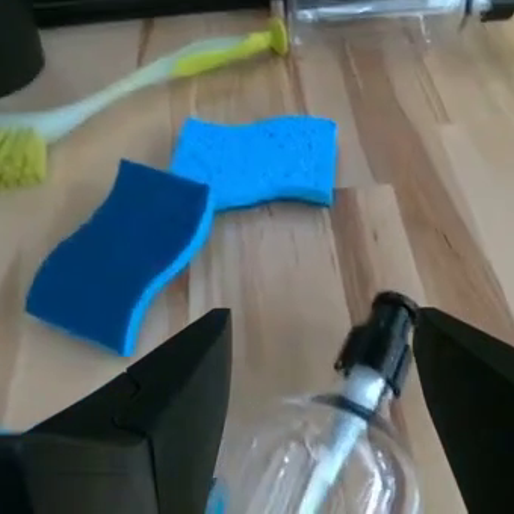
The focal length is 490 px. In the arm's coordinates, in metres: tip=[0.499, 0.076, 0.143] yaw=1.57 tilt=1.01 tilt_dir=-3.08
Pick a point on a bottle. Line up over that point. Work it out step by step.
Bottle: pixel (321, 461)
Going straight down, the gripper lands at: (333, 447)
Gap right in the picture ~ -0.005 m
Gap up in the picture ~ -0.004 m
Picture right, in the arm's axes = (cos(yaw), sin(yaw)) = (cos(1.57), sin(1.57)) = (0.001, 1.000)
Picture up, in the arm's axes = (-sin(yaw), cos(yaw)) = (-1.000, 0.001)
Move = gap right * picture right + gap up * picture up = -0.005 * (0.001, 1.000) + (-0.004) * (-1.000, 0.001) = (0.004, -0.005) m
Target = tip + move = (0.499, 0.076) + (0.004, -0.005) = (0.503, 0.071) m
Distance to move = sqrt(0.004**2 + (-0.005)**2) = 0.006 m
Lined up before the move (within 0.02 m)? 0.006 < 0.02, so yes
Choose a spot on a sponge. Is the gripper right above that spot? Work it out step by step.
Sponge: pixel (105, 271)
Going straight down, the gripper lands at: (333, 447)
Gap right in the picture ~ -0.120 m
Gap up in the picture ~ 0.097 m
Picture right, in the arm's axes = (cos(yaw), sin(yaw)) = (cos(1.57), sin(1.57)) = (0.001, 1.000)
Picture up, in the arm's axes = (-sin(yaw), cos(yaw)) = (-1.000, 0.001)
Move = gap right * picture right + gap up * picture up = -0.120 * (0.001, 1.000) + 0.097 * (-1.000, 0.001) = (-0.097, -0.120) m
Target = tip + move = (0.499, 0.076) + (-0.097, -0.120) = (0.402, -0.044) m
Distance to move = sqrt((-0.097)**2 + (-0.120)**2) = 0.154 m
Lined up (within 0.02 m)? 0.154 >= 0.02, so no
